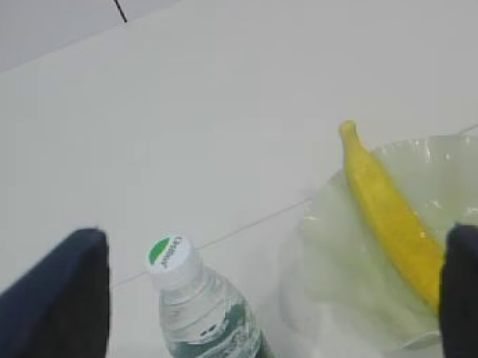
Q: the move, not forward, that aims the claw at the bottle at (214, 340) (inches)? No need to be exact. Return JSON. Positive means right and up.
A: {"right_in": -1, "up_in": -9}
